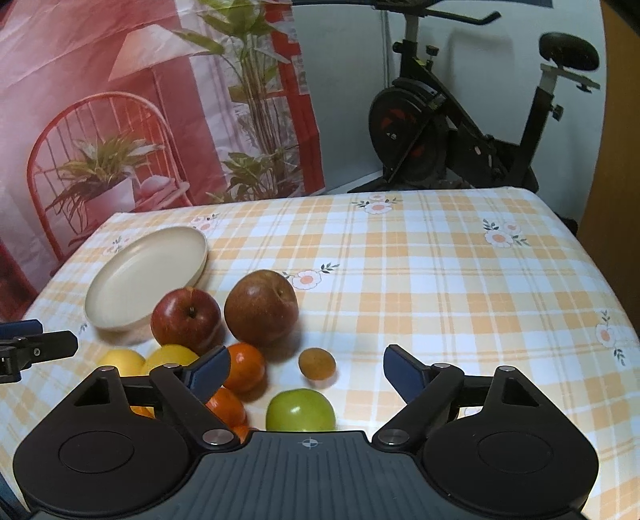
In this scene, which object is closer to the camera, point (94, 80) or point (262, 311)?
point (262, 311)

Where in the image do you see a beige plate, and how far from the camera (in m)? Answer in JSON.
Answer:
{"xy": [148, 276], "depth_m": 0.376}

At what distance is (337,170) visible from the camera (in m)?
1.47

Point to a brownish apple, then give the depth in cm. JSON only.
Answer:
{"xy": [262, 306], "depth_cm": 23.1}

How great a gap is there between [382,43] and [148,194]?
1.39m

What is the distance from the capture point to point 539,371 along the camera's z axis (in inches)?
7.13

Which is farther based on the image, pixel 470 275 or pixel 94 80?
pixel 94 80

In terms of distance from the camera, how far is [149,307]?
1.072 ft

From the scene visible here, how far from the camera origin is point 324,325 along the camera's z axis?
0.887 ft

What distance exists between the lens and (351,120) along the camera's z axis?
1354mm

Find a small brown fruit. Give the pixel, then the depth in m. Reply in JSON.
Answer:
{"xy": [317, 362], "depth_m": 0.217}

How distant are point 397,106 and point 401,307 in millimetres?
1183

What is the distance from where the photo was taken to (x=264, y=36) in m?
0.68

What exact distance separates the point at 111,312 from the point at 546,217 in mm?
626

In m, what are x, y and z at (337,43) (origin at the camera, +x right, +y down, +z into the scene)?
(0.150, -1.122, 1.084)

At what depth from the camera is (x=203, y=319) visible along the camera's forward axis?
0.25 metres

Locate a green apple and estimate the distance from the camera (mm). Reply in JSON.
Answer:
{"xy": [300, 410], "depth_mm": 170}

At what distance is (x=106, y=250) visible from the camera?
1.598ft

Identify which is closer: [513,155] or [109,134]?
[109,134]

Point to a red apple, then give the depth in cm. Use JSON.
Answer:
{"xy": [186, 318], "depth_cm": 24.1}

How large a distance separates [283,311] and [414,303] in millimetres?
124

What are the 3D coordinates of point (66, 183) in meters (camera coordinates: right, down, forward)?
(-0.588, -0.236, 0.526)
